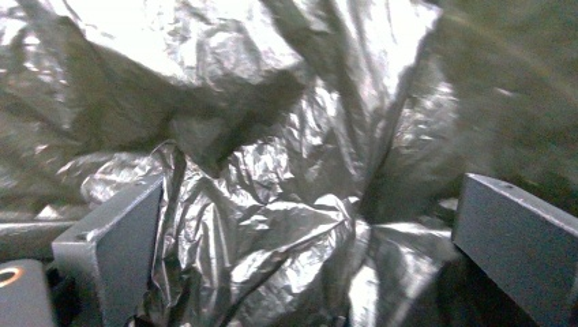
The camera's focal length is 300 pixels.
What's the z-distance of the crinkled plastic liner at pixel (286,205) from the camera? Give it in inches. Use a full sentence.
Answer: The camera is separated from the crinkled plastic liner at pixel (286,205) by 4 inches.
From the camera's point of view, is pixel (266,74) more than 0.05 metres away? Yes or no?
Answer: Yes
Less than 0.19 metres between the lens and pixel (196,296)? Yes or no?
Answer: Yes
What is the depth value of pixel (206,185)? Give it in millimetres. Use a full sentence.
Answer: The z-distance from the camera to pixel (206,185) is 102 millimetres.
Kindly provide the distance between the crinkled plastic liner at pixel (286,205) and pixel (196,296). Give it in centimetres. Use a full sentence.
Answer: The crinkled plastic liner at pixel (286,205) and pixel (196,296) are 4 centimetres apart.
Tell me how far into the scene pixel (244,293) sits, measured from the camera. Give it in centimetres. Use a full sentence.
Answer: From the viewpoint of this photo, pixel (244,293) is 9 centimetres away.
